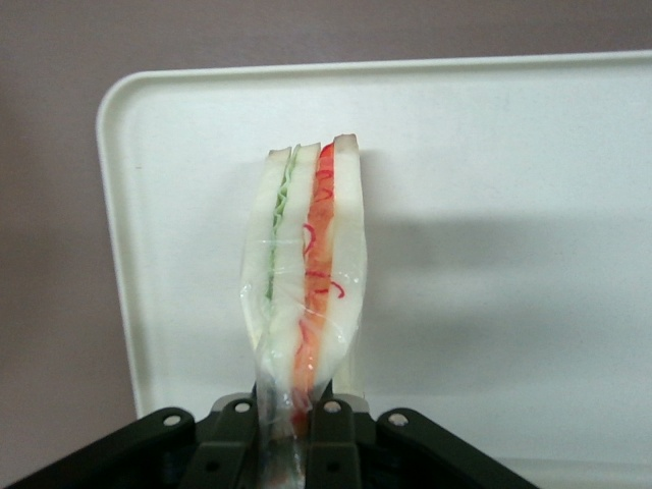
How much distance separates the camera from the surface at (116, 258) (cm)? 25 centimeters
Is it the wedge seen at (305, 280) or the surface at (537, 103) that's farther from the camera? the surface at (537, 103)
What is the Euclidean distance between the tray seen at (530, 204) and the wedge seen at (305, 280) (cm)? 15 centimeters
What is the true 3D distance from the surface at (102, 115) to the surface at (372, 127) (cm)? 16 centimeters
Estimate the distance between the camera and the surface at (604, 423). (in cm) 25 centimeters
